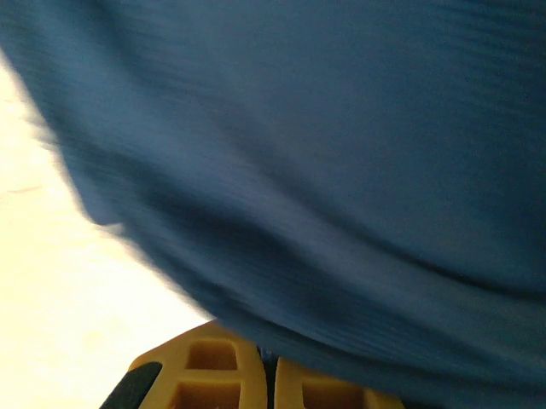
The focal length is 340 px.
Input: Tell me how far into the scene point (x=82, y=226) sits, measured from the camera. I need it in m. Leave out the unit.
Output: 0.172
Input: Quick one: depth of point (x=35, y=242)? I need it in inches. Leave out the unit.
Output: 7.2
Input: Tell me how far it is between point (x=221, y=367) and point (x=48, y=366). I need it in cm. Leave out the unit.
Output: 15.4
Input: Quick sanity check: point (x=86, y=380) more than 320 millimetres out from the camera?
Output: no
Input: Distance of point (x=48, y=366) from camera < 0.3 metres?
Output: yes
